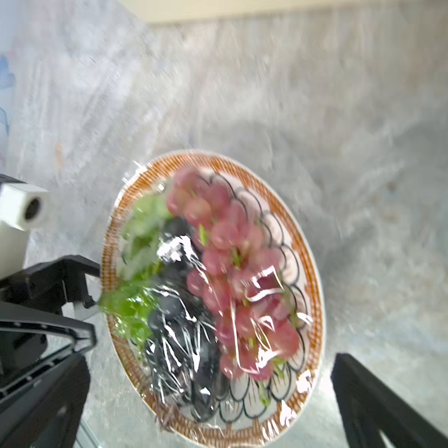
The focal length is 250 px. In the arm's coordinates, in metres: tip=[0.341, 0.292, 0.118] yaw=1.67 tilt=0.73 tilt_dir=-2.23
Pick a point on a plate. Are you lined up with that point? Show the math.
Plate: pixel (251, 420)
Spot straight below the gripper: (280, 313)
Error right in the image ~ -0.020 m
Error up in the image ~ -0.072 m
Image right, in the arm's axes = (cos(yaw), sin(yaw)) = (cos(1.67), sin(1.67)) = (-0.099, 0.995)
Image up, in the arm's axes = (-sin(yaw), cos(yaw)) = (-0.995, -0.099)
Move = error right * image right + error up * image up = -0.020 * (-0.099, 0.995) + (-0.072) * (-0.995, -0.099) = (0.074, -0.013) m
Target = tip + move = (0.341, 0.292) + (0.074, -0.013) = (0.415, 0.279) m
Length of the move = sqrt(0.074**2 + (-0.013)**2) = 0.075 m
Lined up (within 0.02 m)? 0.075 >= 0.02, so no
